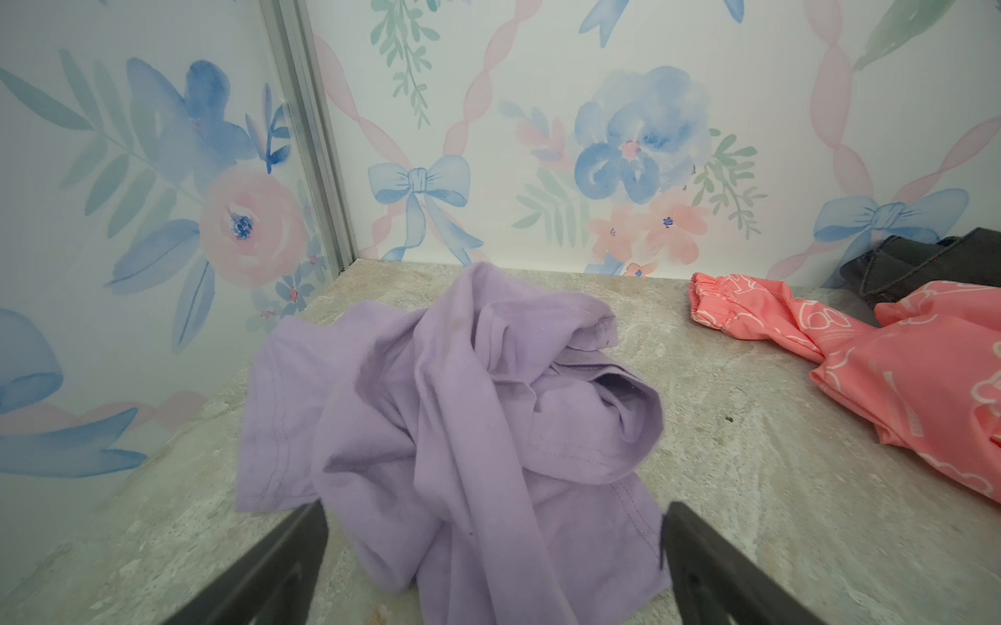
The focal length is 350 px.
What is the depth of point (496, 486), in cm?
16.0
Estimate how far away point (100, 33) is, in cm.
24.7
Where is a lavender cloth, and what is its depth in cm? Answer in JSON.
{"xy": [460, 412], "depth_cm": 18.0}
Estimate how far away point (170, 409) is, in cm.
31.3
